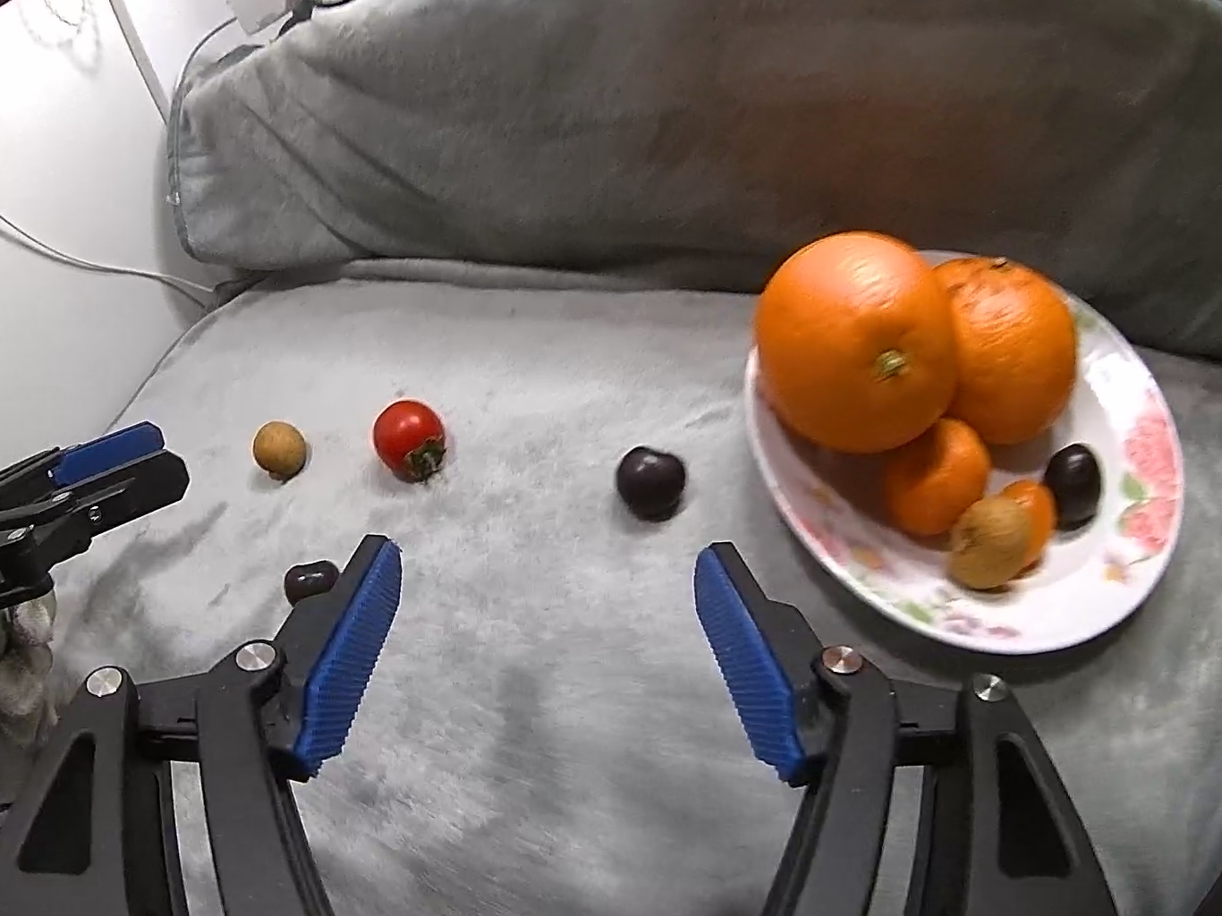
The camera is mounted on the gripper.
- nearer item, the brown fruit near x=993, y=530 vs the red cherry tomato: brown fruit
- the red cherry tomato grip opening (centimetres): 3
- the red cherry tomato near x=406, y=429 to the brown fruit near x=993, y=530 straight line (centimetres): 21
